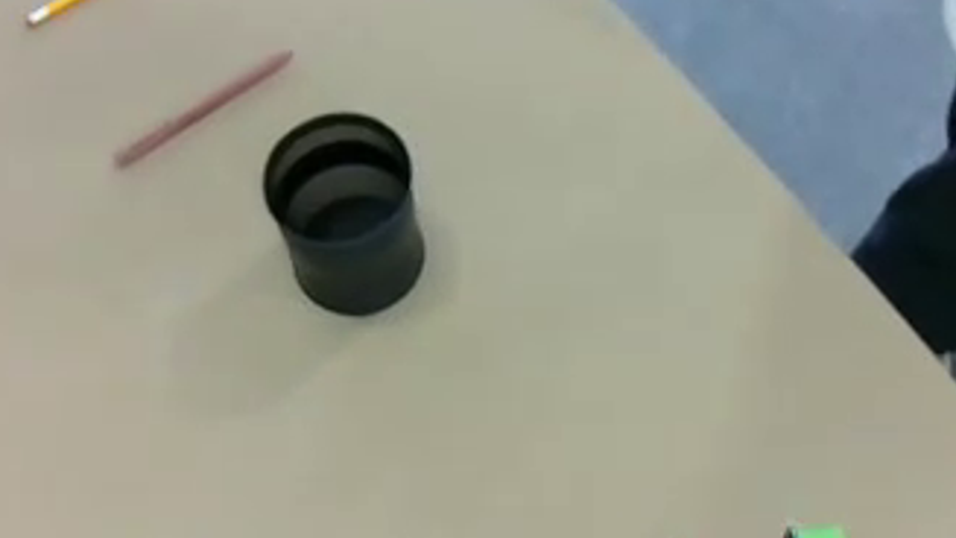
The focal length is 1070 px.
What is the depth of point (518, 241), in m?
0.66
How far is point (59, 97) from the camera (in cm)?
71.5
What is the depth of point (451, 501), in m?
0.59
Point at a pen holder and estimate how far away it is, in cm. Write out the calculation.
Location: (337, 176)
Opposite edges: (314, 121), (388, 306)
Span in pixels = sqrt((388 - 314)^2 + (306 - 121)^2) = 199 px
Real span ≈ 11.7 cm
Depth = focal length * real span / span in pixels = 1070 * 11.7 / 199 = 62.9 cm
